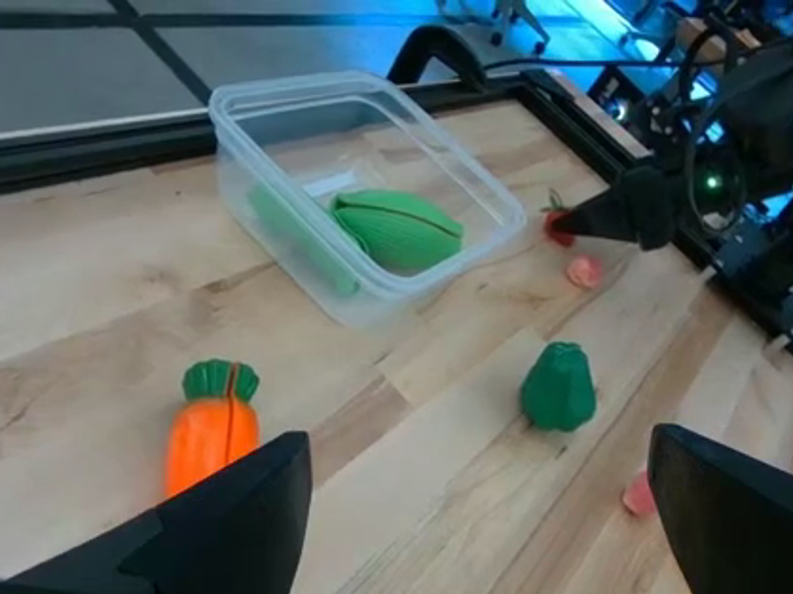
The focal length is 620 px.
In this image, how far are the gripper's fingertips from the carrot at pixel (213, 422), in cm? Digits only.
18.3

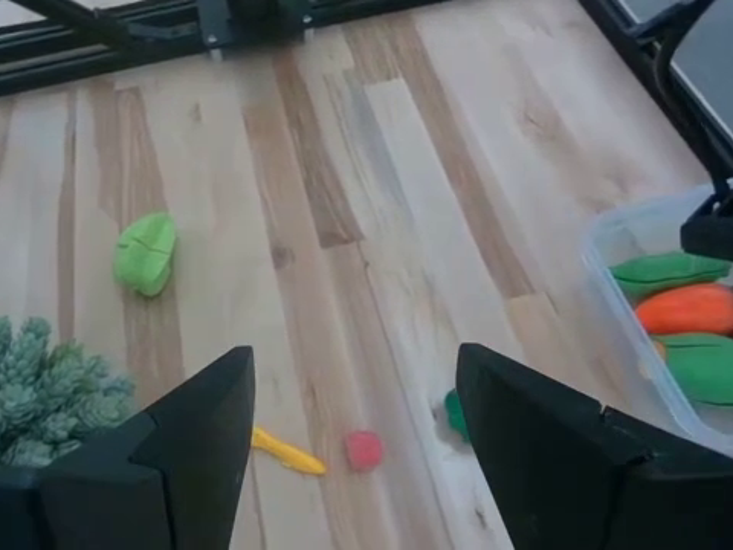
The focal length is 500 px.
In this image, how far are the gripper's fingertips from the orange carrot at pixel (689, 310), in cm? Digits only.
35.7

